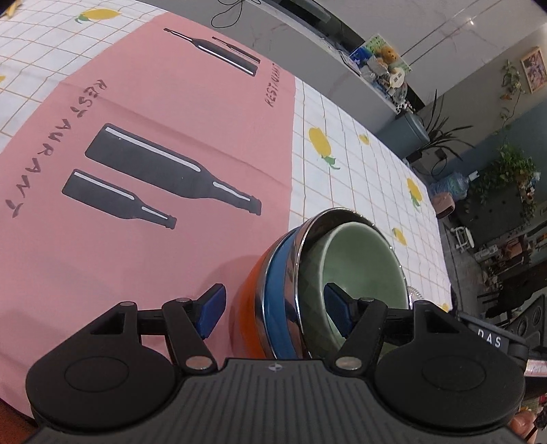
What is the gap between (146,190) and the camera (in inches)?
7.29

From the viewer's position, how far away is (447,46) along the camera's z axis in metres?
1.084

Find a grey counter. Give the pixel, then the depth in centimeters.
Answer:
(291, 38), 108.5 centimeters

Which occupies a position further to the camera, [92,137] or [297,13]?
[297,13]

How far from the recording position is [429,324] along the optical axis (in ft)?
0.255

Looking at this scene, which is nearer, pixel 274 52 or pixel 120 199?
pixel 120 199

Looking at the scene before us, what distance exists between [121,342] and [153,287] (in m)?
0.108

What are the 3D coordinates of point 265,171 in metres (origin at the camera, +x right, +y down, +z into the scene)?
(-0.009, -0.062, 0.276)

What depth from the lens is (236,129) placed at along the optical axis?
276mm

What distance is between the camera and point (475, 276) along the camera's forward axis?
2.358 m

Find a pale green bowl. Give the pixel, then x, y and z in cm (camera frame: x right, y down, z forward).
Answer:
[359,263], at (6.2, 2.6, 17.6)

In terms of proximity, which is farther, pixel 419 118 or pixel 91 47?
pixel 419 118

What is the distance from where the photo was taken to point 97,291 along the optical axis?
0.445 ft

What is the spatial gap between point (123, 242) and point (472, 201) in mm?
2892

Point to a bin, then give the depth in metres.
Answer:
(407, 133), 1.334 metres

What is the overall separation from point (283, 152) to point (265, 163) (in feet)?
0.139

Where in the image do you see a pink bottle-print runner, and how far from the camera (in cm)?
(137, 137), 19.7 cm

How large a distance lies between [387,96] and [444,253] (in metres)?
1.311

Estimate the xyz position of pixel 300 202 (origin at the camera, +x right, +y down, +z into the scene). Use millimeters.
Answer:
(30, -28, 289)

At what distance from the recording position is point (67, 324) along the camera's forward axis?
0.113 m

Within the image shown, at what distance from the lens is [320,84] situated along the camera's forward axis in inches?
52.25
